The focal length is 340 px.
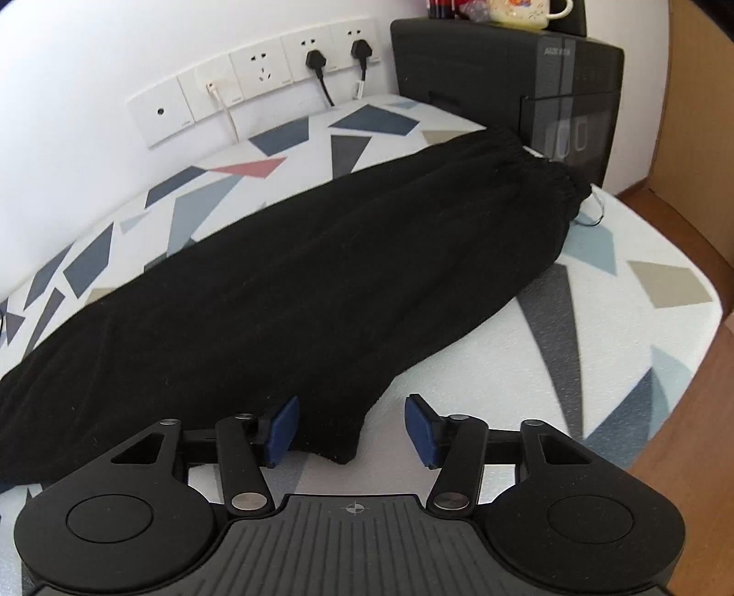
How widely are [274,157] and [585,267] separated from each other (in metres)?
0.413

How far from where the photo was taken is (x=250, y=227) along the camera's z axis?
1.050ft

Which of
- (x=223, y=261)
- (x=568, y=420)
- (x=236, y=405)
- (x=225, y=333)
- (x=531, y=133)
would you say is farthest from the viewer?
(x=531, y=133)

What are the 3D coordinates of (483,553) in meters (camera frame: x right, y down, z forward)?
(0.022, 0.037, 0.042)

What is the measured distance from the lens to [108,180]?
0.470 metres

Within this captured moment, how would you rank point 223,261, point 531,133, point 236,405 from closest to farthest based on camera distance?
point 236,405 < point 223,261 < point 531,133

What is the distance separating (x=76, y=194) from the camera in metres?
0.450

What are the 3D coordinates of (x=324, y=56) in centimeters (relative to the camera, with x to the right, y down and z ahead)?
(-4.1, -46.7, 48.4)

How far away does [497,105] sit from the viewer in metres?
0.375

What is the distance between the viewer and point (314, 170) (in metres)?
0.390

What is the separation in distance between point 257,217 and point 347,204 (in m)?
0.093

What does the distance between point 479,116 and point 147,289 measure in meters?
0.491

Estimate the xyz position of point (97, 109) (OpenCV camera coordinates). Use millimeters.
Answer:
(-415, -347, 377)

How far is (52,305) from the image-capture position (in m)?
0.367

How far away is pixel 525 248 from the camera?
8.75 inches

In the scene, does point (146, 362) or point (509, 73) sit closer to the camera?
point (146, 362)

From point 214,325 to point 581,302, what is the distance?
270 mm

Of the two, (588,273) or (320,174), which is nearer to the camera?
(588,273)

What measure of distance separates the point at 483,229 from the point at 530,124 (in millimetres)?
257

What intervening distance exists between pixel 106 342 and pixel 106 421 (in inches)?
3.30

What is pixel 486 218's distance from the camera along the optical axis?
24.6 centimetres

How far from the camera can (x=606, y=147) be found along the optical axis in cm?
48.2

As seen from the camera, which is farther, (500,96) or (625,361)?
(500,96)
